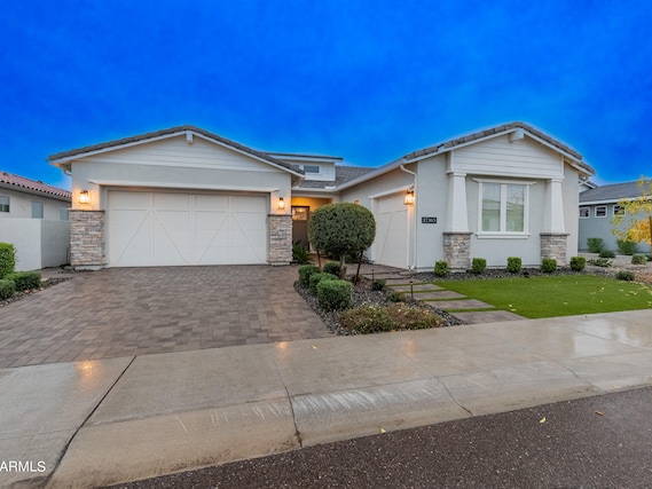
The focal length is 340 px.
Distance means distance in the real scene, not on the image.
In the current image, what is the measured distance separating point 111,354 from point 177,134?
30.7 feet

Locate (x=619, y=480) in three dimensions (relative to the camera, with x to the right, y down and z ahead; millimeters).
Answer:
(1946, 1565, 2237)

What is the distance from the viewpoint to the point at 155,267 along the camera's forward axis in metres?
12.2

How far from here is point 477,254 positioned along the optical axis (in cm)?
1164

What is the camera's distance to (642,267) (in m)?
14.0

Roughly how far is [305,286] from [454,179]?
6.24 m

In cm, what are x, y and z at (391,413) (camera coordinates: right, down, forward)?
(59, 152, 305)

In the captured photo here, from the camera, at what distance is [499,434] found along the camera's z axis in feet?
9.07

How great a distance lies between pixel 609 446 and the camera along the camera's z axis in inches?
103

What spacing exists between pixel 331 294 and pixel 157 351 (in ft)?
9.88

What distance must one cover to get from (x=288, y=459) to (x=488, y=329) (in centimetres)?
424

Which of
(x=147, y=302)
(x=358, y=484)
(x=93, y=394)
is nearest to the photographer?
(x=358, y=484)

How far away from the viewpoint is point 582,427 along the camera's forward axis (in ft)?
9.39

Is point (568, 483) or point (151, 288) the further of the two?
point (151, 288)

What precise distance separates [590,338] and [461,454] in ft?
12.8

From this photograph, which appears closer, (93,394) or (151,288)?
(93,394)

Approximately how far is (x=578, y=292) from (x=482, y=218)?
392 centimetres

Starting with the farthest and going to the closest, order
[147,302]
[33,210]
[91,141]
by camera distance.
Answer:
[91,141]
[33,210]
[147,302]

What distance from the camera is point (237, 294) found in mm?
7862

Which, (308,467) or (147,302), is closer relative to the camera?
(308,467)

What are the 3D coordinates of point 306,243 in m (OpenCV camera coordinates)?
(-1.07, -0.06, 19.00)

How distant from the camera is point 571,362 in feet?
13.7

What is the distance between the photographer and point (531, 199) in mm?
12236
